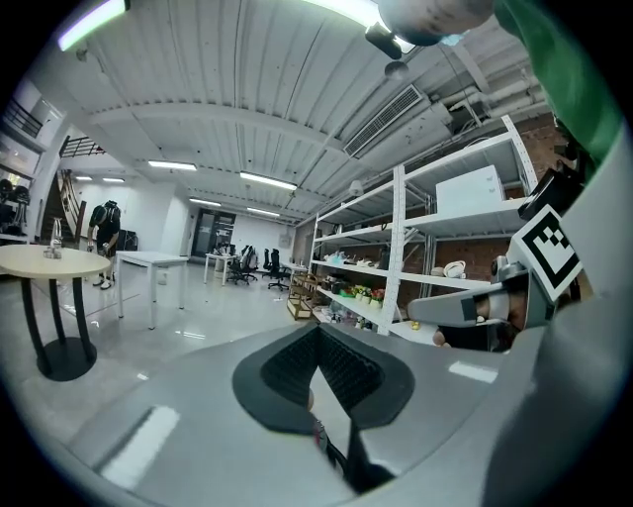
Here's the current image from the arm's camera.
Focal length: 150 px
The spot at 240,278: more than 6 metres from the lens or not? nope
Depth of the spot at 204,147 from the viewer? 2.19 metres
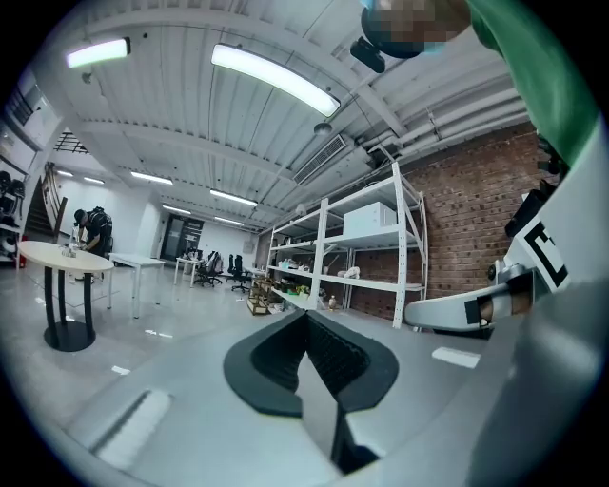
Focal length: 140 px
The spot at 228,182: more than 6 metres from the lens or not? nope
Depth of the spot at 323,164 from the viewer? 1.96 metres
